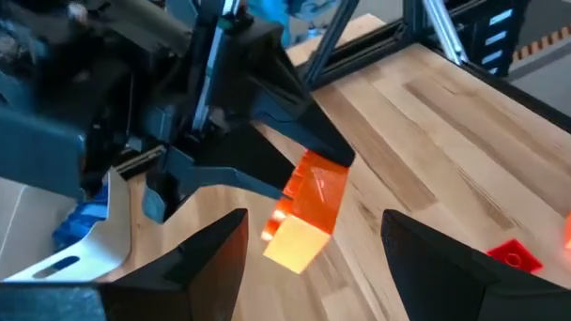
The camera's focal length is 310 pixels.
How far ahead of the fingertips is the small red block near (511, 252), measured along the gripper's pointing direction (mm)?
About 141 mm, forward only.

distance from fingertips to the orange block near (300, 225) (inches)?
The fingertips are 0.4 in from the orange block near (300, 225).

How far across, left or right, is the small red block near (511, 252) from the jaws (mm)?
I'd say 191 mm right.

